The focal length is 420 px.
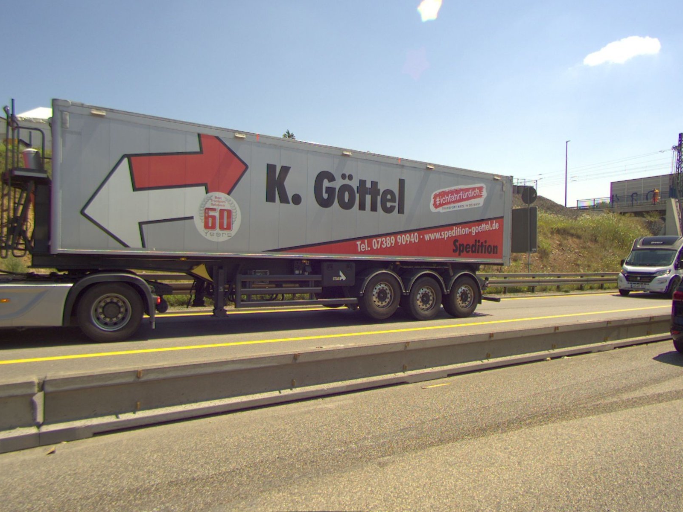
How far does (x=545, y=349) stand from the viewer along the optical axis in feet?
21.5

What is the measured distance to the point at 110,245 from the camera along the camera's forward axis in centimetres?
670

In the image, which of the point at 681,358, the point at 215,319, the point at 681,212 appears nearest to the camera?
the point at 681,358

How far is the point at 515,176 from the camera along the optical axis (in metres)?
11.9

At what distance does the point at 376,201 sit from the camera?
9.29m

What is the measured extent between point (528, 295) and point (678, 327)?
10.8 metres

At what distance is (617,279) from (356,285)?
15.3 meters

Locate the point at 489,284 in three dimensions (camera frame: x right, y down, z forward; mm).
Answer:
(4025, 741, 11641)

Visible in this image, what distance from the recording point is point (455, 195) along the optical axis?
35.2 feet

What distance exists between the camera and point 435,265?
35.9 feet

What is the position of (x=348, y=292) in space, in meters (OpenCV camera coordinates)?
(0.19, 0.97, 11.61)

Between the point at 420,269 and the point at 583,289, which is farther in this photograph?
the point at 583,289

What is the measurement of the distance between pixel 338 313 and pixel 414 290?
1.91 metres

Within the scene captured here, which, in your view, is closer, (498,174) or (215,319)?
(215,319)

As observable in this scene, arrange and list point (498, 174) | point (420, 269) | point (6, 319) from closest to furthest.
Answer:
point (6, 319), point (420, 269), point (498, 174)

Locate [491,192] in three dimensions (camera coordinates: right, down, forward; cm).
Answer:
(400, -163, 1141)

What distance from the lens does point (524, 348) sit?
21.1ft

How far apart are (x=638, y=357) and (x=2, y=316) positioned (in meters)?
9.60

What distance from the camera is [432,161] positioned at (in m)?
10.3

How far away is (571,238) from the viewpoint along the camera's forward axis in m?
32.7

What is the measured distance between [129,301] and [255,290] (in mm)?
3746

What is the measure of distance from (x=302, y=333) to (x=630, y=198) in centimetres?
5528
